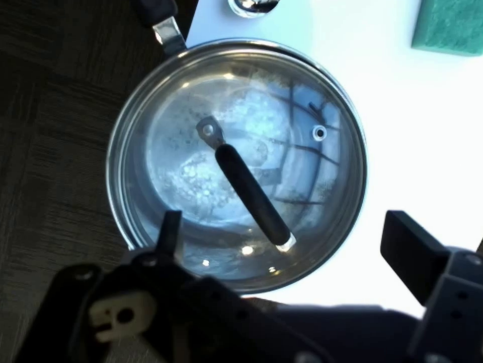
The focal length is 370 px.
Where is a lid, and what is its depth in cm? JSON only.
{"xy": [245, 83], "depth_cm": 29.7}
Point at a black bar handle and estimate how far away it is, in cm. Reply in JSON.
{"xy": [236, 173], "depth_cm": 20.9}
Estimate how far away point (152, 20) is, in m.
0.215
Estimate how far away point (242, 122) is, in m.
0.322
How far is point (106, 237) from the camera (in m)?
0.965
